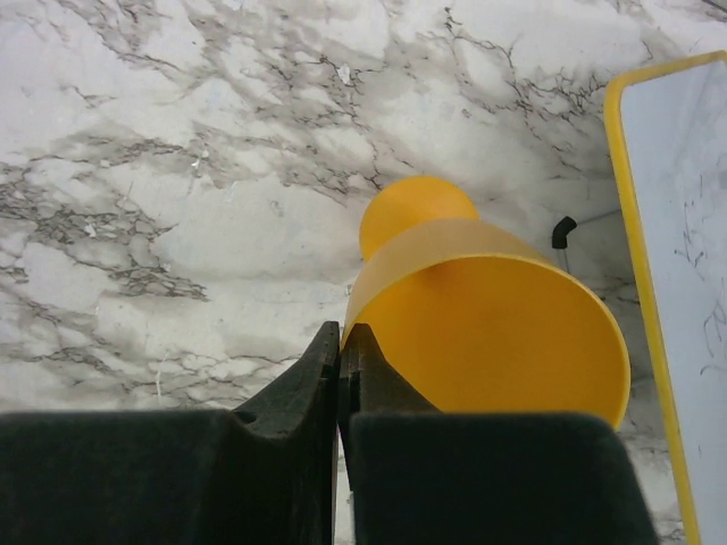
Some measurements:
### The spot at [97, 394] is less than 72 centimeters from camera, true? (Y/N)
Y

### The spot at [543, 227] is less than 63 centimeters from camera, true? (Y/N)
Y

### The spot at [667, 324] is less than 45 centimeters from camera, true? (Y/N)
Y

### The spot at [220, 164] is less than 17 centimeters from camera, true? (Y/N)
N

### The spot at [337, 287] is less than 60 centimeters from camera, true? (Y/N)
Y

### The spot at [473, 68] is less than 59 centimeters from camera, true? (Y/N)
Y

